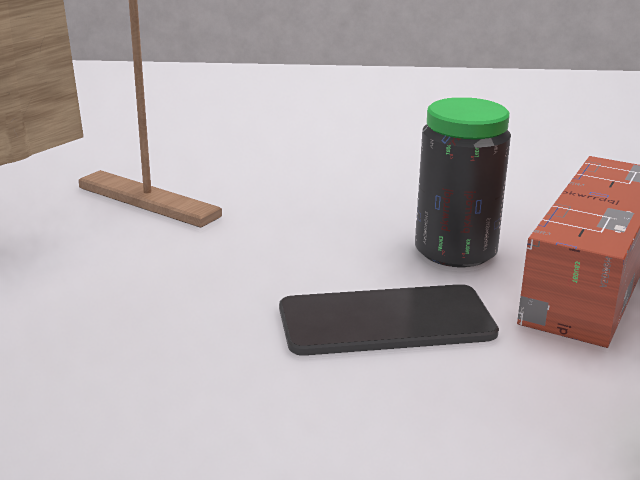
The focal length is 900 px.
Question: Judge whether the phone seen at (x=385, y=319) lies more than 90 cm away from the camera.
Answer: No.

Question: How far away from the viewer does the jar seen at (x=462, y=181) sit in cm? A rough figure will do. Tell me briefly.
Answer: Somewhere near 73 cm.

Question: Distance from camera to point (x=479, y=251) minus distance to the box seen at (x=585, y=255): what is it in cm? A rough figure will do. Answer in a sentence.
Answer: Point (x=479, y=251) is 12 cm farther back.

Question: In the actual world, the box seen at (x=585, y=255) is how far from the jar seen at (x=462, y=181) in cm? A rough figure will do. Answer in a sentence.
Answer: They're about 13 cm apart.

Question: What's the camera's distance to point (x=617, y=205) in cm? A rough figure will do. Tell me briefly.
Answer: Approximately 71 cm.

Question: So how far is point (x=113, y=143) from the phone seen at (x=385, y=319) in cm? A rough figure will do. Answer in a sentence.
Answer: It's about 48 cm.

Question: Which object, point (x=190, y=238) or point (x=113, y=143), has more distance to the camera? Answer in a sentence.
Answer: I think point (x=113, y=143).

Question: How do point (x=117, y=128) and point (x=578, y=188) compare, which is closer to the camera? Answer in a sentence.
Answer: That's point (x=578, y=188).

